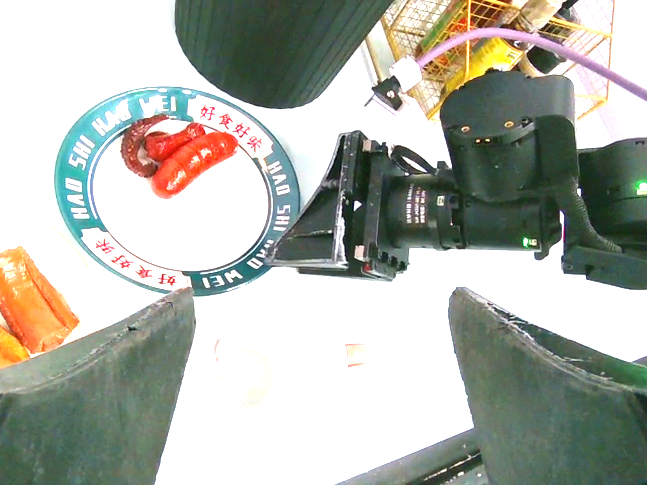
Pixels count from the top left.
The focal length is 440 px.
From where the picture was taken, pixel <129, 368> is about 3.9 inches away.
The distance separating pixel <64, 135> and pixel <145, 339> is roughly 13.0 inches.
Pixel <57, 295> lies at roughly 12.0 inches from the camera.
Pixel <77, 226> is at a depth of 12.6 inches.
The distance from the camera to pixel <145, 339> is 4.2 inches.
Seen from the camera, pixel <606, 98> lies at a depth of 21.8 inches.
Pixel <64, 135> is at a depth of 14.3 inches.
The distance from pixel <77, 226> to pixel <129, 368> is 10.4 inches.
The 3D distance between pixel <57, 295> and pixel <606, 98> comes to 25.4 inches.
